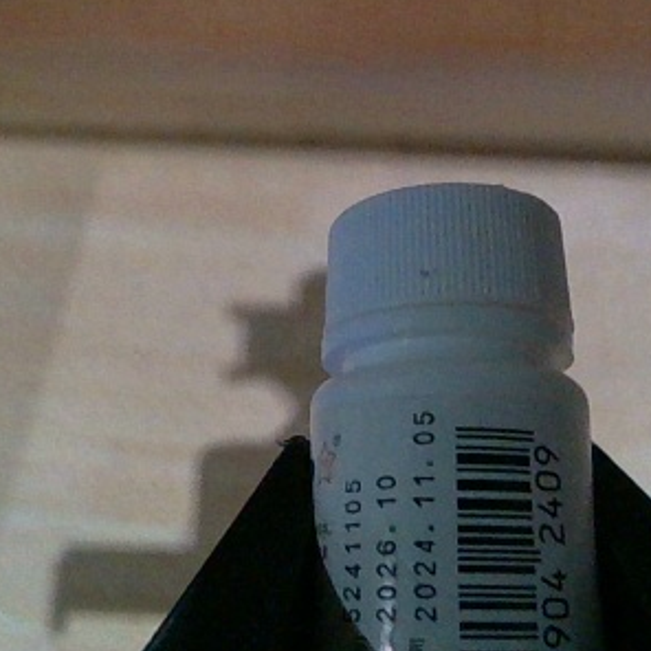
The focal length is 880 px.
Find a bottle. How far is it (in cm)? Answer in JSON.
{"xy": [458, 638], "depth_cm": 7.1}
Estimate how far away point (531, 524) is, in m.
0.076
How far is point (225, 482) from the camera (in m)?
0.258
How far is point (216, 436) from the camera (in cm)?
26.4
